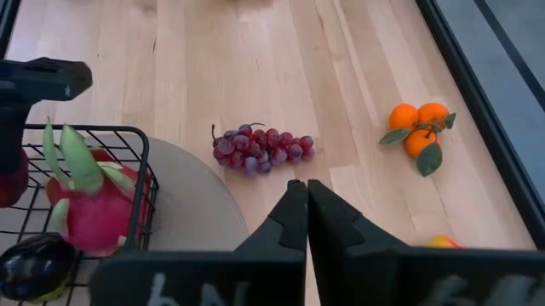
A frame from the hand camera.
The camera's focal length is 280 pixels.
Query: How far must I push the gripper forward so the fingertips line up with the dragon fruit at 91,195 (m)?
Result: 0.111 m
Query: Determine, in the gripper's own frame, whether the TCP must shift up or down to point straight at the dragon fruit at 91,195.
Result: Down
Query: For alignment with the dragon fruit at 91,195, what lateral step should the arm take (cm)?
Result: Left: 16.6 cm
